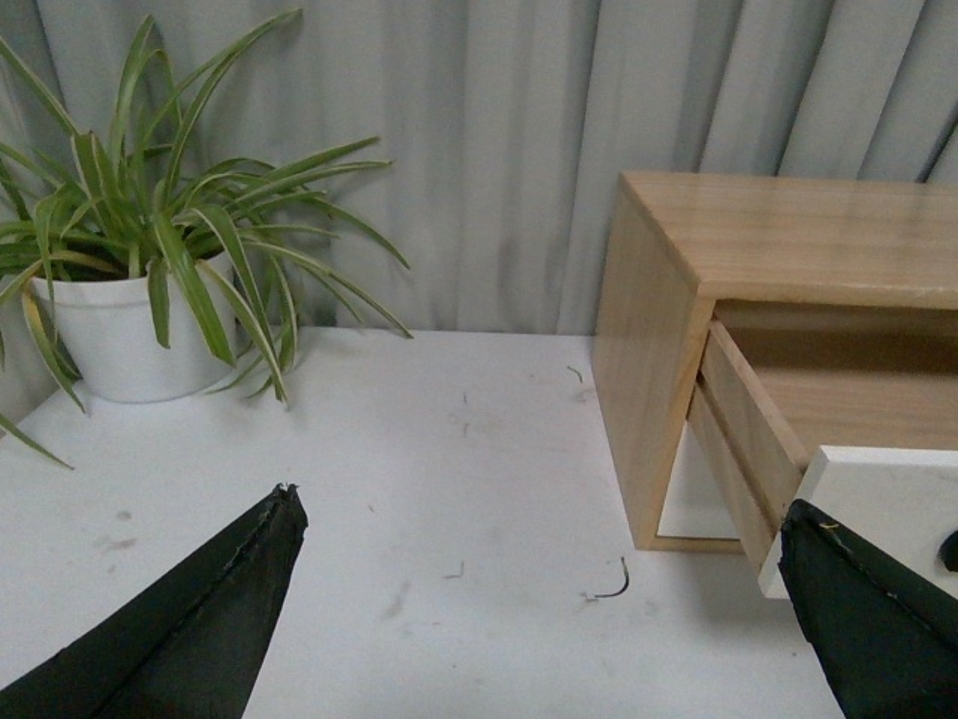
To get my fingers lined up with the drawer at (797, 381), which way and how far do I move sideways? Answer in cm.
20 centimeters right
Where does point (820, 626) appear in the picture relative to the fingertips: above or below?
below
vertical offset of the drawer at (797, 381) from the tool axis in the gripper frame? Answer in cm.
13 centimeters down
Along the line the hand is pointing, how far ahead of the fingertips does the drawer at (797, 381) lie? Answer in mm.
approx. 257 millimeters
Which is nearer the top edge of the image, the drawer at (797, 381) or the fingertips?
the drawer at (797, 381)
